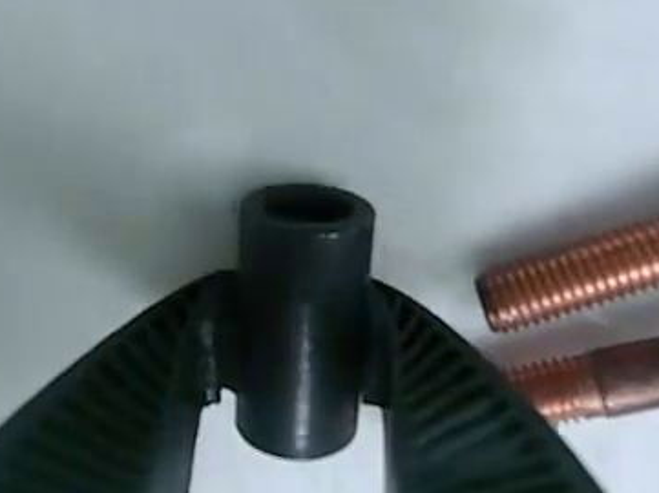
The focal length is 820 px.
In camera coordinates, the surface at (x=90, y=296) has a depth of 0.140 m.
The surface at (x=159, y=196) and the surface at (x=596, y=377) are 0.077 m apart.
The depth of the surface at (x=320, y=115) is 0.125 m.
